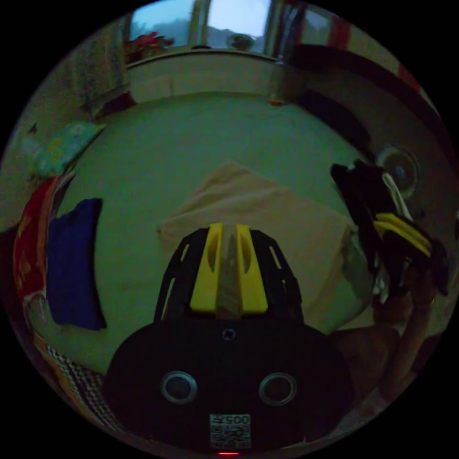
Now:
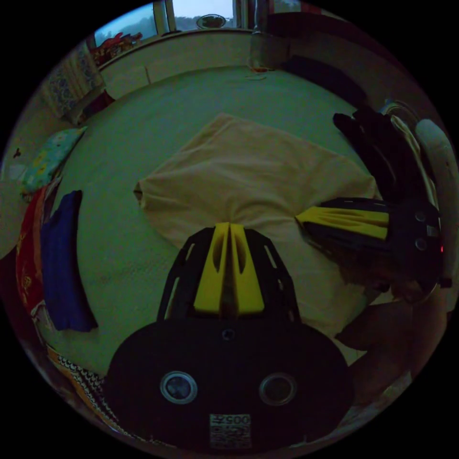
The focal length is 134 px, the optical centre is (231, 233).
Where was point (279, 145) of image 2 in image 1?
[275, 197]
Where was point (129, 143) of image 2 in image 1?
[144, 166]
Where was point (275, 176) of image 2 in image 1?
[267, 227]
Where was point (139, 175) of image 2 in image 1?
[154, 205]
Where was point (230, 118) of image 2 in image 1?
[237, 164]
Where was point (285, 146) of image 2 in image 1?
[279, 199]
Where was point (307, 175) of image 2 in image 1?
[292, 227]
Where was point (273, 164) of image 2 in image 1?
[267, 215]
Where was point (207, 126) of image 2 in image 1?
[217, 170]
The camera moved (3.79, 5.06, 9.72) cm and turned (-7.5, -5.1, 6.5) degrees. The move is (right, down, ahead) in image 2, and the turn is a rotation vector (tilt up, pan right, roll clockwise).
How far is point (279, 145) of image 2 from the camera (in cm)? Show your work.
Match in image 1: (275, 197)
Lens distortion: too large to triangulate
Estimated depth ≈ 33.4 cm
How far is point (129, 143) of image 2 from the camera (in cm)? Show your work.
Match in image 1: (144, 166)
Lens distortion: too large to triangulate
Estimated depth ≈ 38.1 cm
